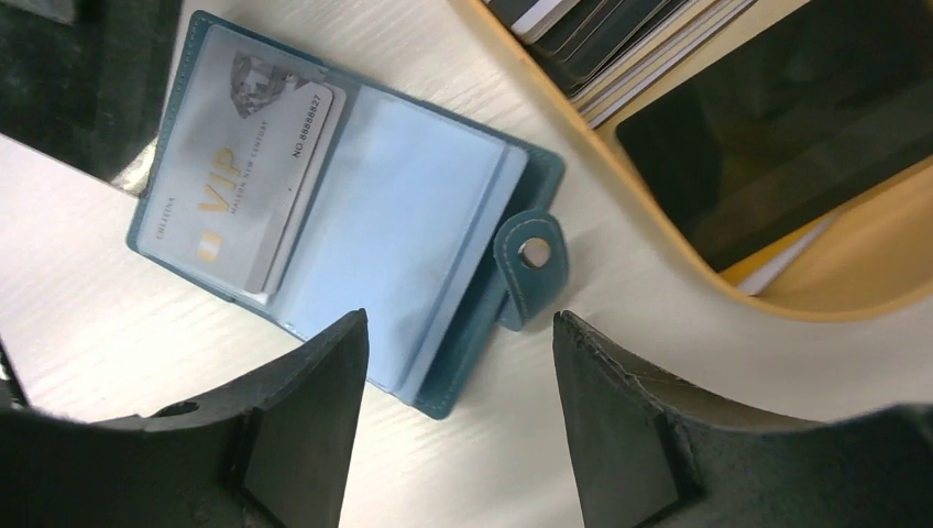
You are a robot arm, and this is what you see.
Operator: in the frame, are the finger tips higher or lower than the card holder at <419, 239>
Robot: lower
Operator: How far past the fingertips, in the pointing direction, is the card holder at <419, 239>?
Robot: 3.1 centimeters
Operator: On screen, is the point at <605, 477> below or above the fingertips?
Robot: below
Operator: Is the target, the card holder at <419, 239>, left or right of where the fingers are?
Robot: left
